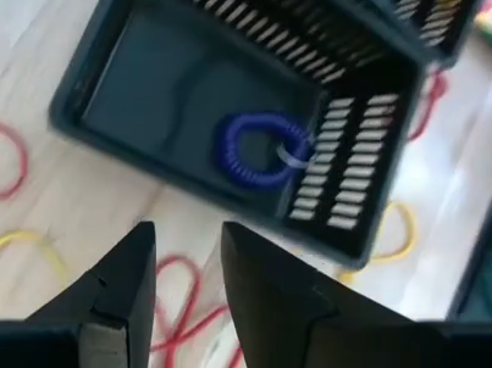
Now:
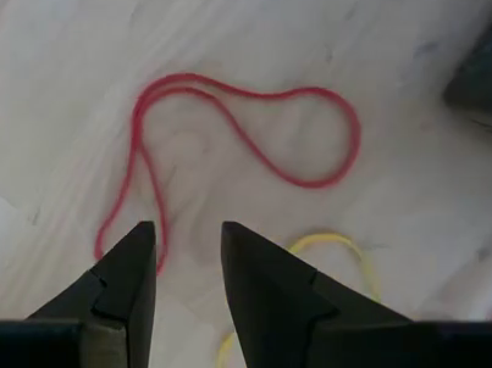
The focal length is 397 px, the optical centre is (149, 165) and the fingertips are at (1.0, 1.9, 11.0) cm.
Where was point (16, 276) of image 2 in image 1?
out of view
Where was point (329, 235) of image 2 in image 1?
[19, 234]
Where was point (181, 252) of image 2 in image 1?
out of view
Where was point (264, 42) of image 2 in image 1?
out of view
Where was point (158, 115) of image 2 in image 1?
out of view
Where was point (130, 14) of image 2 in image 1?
out of view
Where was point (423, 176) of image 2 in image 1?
[78, 180]
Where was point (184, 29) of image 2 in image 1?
out of view
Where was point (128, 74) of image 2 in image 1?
out of view
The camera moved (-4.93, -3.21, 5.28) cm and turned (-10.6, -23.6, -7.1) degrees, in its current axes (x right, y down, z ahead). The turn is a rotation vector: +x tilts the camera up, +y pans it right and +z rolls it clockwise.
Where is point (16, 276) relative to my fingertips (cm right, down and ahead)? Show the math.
Match in image 1: out of view, so can't triangulate
Depth ~ 16.3 cm
Right of the camera = (x - centre x) * depth / focal length = (16 - 149) * 16.3 / 397 = -5.5 cm
Down from the camera = (y - centre y) * depth / focal length = (276 - 165) * 16.3 / 397 = 4.6 cm
From the fingertips = (right, down, depth) - fingertips = (-5.5, 4.6, 16.3) - (1.0, 1.9, 11.0) = (-6.5, 2.7, 5.3) cm
If I closed now, would that point be between the fingertips? no
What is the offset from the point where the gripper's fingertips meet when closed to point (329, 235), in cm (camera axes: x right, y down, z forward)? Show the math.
Match in image 1: (19, 234)
Lens distortion: small
Corrected for the turn = (19, 234) rotated by (10.6, 23.6, 7.1) degrees = (185, 152)
Shift in x = 185 - 329 = -144 px
Pixels from centre = 185 - 149 = 36 px
Depth = (focal length * move right - pixels from centre * move ahead) / shift = (397 * (-4.93) - 36 * 5.28) / (-144) = (-1957.21 - 190.08) / (-144) = -2147.29 / (-144) = 14.9 cm
Right of the camera = (x - centre x) * depth / focal length = (329 - 149) * 14.9 / 397 = 6.8 cm
Down from the camera = (y - centre y) * depth / focal length = (235 - 165) * 14.9 / 397 = 2.6 cm
From the fingertips = (right, down, depth) - fingertips = (6.8, 2.6, 14.9) - (1.0, 1.9, 11.0) = (5.8, 0.7, 3.9) cm
If I closed now, would that point be between the fingertips? no
